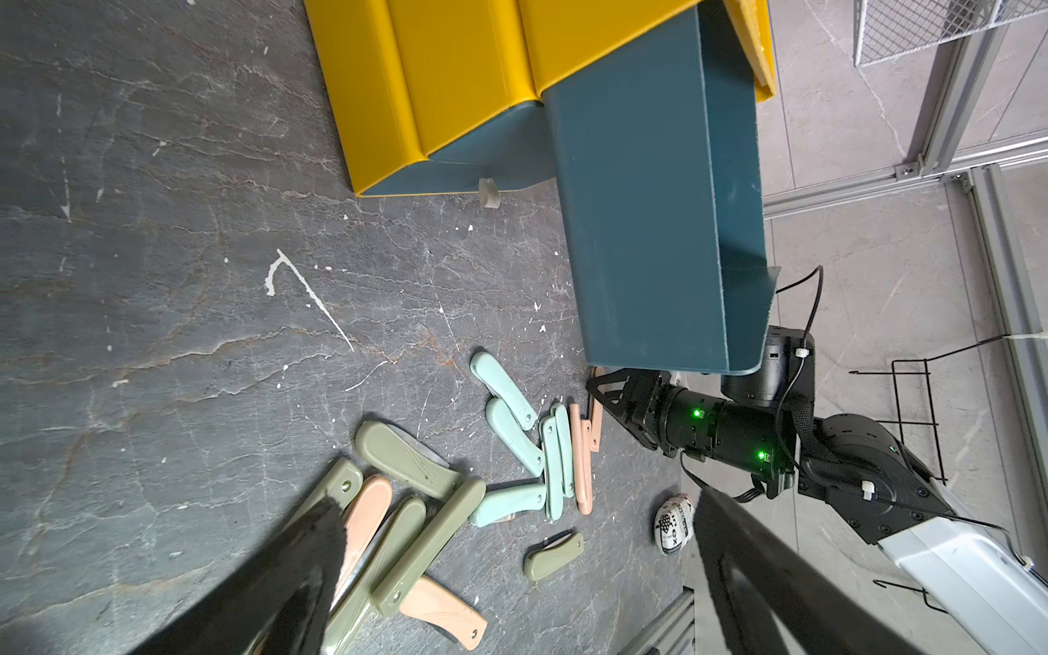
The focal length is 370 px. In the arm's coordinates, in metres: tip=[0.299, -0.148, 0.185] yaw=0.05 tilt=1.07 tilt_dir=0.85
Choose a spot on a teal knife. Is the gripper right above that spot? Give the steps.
Teal knife: pixel (500, 417)
Spot straight below the gripper: (276, 457)
Error right in the image ≈ 0.167 m
Error up in the image ≈ 0.015 m
Image right, in the arm's axes = (cos(yaw), sin(yaw)) = (cos(0.05), sin(0.05)) = (0.999, 0.050)
Image up, in the arm's axes = (-sin(yaw), cos(yaw)) = (-0.050, 0.999)
Move = error right × image right + error up × image up = 0.167 × (0.999, 0.050) + 0.015 × (-0.050, 0.999) = (0.166, 0.023) m
Goal = tip + move = (0.299, -0.148) + (0.166, 0.023) = (0.465, -0.125) m
Distance to move = √(0.166² + 0.023²) = 0.168 m
Lined up (within 0.02 m)? 0.168 ≥ 0.02, so no
